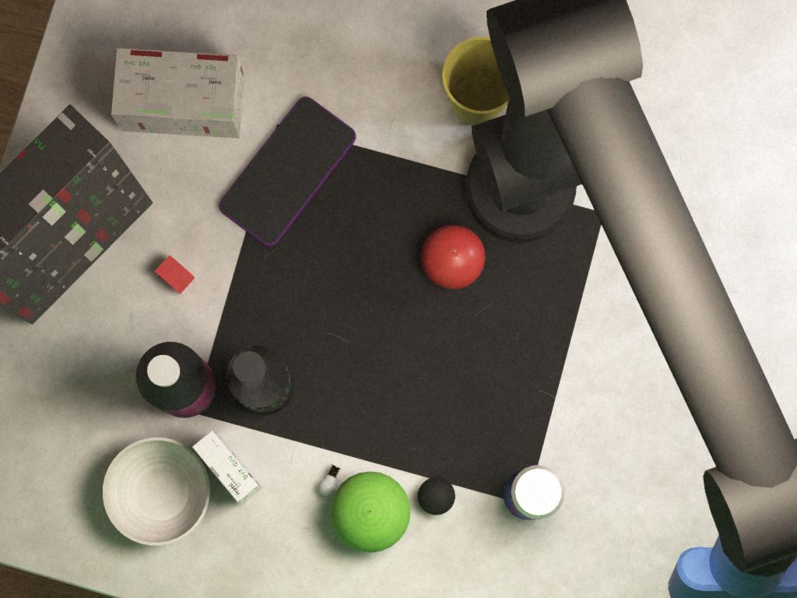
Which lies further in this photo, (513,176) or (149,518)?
(149,518)

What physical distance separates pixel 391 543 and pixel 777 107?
0.64 metres

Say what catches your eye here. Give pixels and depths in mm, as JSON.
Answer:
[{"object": "bottle", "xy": [260, 380], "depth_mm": 1684}, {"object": "bowl", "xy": [156, 491], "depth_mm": 1881}]

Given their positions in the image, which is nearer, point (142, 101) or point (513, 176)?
point (513, 176)

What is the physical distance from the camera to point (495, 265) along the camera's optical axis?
1919 mm

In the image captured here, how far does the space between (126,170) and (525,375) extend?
48.2 cm

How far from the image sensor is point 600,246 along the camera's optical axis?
1923mm

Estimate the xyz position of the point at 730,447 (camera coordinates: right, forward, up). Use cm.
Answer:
(27.1, 144.9, -12.1)

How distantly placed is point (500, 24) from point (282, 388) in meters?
0.53

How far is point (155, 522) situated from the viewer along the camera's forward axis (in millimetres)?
1875

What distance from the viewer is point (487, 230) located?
190.9 centimetres

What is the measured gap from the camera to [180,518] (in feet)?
6.14

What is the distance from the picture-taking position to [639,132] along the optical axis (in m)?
1.39

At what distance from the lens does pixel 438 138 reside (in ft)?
6.36

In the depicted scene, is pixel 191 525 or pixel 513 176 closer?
pixel 513 176

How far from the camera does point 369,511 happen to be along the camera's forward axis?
1.80 meters

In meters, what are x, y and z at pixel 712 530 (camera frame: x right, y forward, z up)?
(0.333, 1.884, -0.246)

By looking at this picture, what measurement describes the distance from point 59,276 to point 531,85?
67.6 cm
